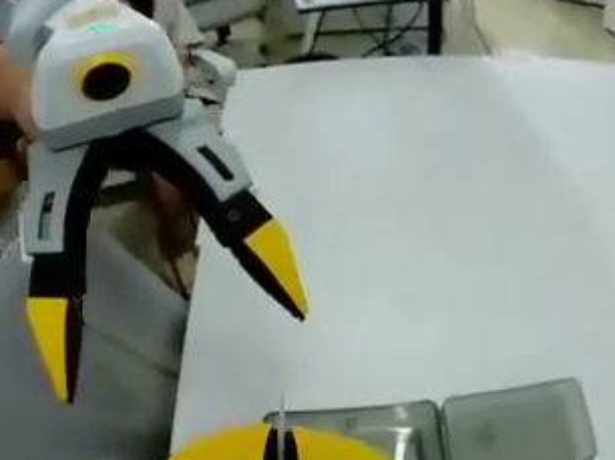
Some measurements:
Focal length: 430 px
How far do you reckon pixel [232, 123] is from pixel [585, 292]?
A. 50.9 cm
B. 13.5 cm
C. 26.2 cm
A
Of pixel [232, 123] and pixel [489, 394], which is a longer way from the camera?
A. pixel [232, 123]
B. pixel [489, 394]
A
How far from pixel [553, 15] is pixel [415, 316]?
A. 101.4 cm
B. 406.4 cm
C. 203.0 cm
B
If I'm looking through this camera, how far away is pixel [210, 207]?
A. 35.3 cm
B. 59.1 cm
C. 98.9 cm
D. 21.1 cm
D
